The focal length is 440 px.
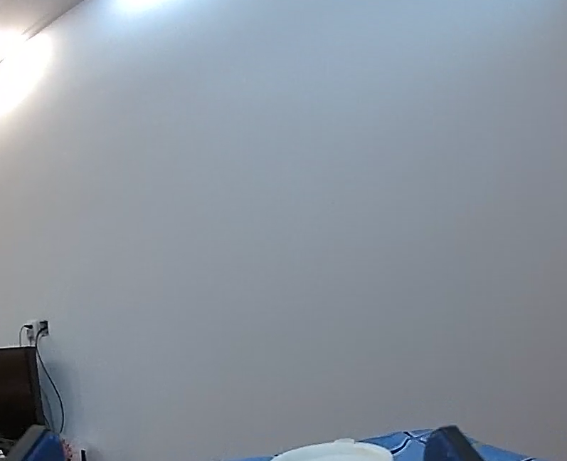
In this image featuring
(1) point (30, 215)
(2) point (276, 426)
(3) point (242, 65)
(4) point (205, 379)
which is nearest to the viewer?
(2) point (276, 426)

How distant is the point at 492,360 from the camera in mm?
1029

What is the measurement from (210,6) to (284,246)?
3.513ft

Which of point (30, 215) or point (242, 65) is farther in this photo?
point (30, 215)

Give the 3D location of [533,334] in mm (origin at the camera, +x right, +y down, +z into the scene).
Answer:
(667, 242, 996)

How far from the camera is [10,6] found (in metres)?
1.934

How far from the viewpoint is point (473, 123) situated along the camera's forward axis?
1.147m

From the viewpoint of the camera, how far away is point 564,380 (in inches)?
36.90

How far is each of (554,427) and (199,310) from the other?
45.82 inches

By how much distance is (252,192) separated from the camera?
1.411 metres

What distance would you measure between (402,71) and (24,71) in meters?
2.133

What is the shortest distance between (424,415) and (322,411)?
30.2cm

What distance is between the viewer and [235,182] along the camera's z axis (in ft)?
4.740

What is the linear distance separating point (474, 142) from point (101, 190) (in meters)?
1.396

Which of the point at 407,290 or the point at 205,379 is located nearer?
the point at 407,290

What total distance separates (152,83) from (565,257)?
1591 mm

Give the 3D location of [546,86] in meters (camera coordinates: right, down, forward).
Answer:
(0.768, -0.451, 1.064)

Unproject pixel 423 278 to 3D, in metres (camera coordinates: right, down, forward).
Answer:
(0.384, 0.122, 1.147)

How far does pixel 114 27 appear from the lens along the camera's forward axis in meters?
1.872

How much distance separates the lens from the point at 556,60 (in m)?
1.055

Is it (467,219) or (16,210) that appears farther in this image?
(16,210)

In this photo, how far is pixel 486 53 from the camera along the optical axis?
1152 mm

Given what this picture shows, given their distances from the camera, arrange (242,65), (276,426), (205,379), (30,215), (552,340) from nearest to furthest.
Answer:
(552,340), (276,426), (205,379), (242,65), (30,215)
